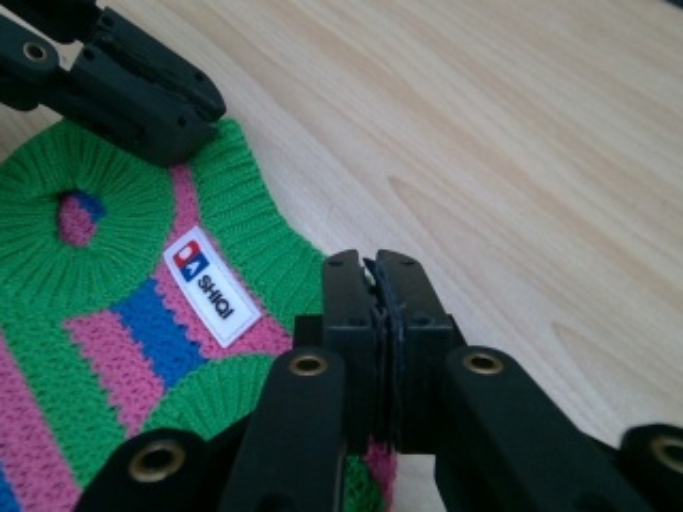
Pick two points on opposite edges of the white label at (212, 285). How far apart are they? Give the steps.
Physical span ≈ 1.4 cm
Edge pixels: (191, 301), (232, 271)
Span in the image = √((232 − 191)² + (301 − 271)²) = 51 px
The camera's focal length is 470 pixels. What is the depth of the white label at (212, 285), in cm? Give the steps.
Distance = focal length × physical span / span in the image = 470 × 1.4 / 51 = 12.9 cm
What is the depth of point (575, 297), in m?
0.153
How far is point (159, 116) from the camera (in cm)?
13.2
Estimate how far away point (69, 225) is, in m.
0.149
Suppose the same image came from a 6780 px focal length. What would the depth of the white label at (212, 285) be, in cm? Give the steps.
Distance = focal length × physical span / span in the image = 6780 × 1.4 / 51 = 186.1 cm
